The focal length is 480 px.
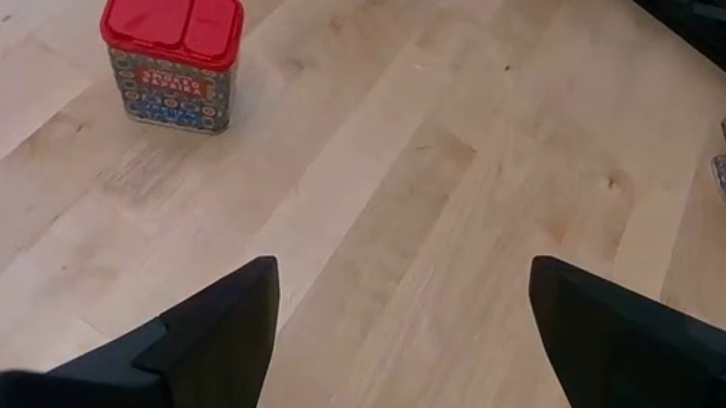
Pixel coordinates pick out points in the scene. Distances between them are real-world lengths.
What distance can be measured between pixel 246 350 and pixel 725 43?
0.592 meters

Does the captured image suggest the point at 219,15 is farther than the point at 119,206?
No

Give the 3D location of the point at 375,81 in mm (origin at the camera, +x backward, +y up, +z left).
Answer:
(-364, 94, -9)

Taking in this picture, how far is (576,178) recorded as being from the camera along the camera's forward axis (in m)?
0.392

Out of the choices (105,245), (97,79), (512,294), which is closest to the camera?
(105,245)

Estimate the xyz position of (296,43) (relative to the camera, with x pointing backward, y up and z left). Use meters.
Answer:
(-0.353, 0.120, 0.050)

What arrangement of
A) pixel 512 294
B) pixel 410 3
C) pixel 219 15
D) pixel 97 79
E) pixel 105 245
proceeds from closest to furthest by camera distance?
pixel 219 15 → pixel 105 245 → pixel 97 79 → pixel 512 294 → pixel 410 3

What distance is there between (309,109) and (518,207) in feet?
0.570

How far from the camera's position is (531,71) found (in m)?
0.417

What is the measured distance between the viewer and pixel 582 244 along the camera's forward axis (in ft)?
1.221

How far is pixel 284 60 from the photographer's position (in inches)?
13.58

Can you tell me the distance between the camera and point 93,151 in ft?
0.931

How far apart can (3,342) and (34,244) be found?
52 millimetres

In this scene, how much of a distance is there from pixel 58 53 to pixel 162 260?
15.1 cm

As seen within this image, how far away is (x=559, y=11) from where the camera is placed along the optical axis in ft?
1.490

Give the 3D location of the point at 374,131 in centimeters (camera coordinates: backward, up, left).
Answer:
(-34.8, 5.3, -0.8)

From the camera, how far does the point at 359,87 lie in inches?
14.06

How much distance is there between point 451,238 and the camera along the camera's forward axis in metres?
0.339

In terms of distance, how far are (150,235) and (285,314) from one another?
3.64 inches

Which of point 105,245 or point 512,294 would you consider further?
point 512,294

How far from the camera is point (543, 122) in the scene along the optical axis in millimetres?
401

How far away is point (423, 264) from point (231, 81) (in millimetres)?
170

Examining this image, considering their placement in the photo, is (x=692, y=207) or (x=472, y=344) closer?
(x=472, y=344)
